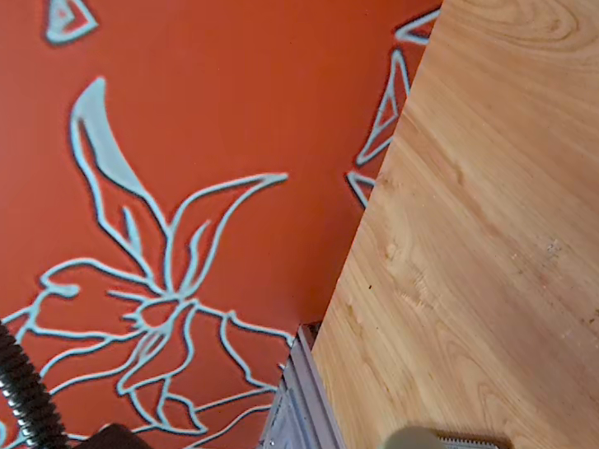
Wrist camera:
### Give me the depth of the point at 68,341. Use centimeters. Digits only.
58.0

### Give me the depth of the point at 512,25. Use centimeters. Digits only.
36.2

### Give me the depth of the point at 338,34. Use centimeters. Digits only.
49.5

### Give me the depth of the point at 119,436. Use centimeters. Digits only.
15.4

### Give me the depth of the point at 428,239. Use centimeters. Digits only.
42.2

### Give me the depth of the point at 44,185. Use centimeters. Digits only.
50.5

